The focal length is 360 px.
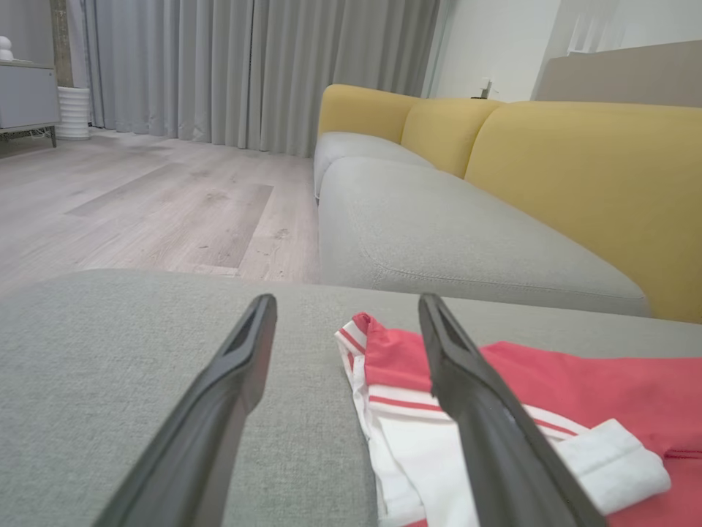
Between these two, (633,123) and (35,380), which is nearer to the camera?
(35,380)

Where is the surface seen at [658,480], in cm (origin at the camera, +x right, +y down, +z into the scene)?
(15.4, 10.8, 16.7)

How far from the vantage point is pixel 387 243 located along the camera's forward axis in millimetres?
612

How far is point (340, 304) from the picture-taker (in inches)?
13.66

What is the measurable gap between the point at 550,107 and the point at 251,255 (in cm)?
110.6

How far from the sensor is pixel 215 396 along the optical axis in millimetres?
67

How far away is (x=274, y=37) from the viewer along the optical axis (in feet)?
10.175

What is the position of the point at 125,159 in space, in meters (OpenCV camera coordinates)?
(-1.478, -0.685, 2.311)

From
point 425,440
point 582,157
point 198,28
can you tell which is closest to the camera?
point 425,440

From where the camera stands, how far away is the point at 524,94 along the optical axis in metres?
1.740

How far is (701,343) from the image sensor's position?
386 millimetres

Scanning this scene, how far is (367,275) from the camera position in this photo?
567mm

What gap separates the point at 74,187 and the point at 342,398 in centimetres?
197.0

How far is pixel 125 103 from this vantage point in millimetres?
3153

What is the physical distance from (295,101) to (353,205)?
2.880 metres

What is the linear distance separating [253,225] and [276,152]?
7.017 feet

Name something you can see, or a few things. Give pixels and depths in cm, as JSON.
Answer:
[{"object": "garment", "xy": [610, 387], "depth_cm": 23.8}]

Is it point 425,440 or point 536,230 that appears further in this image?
point 536,230
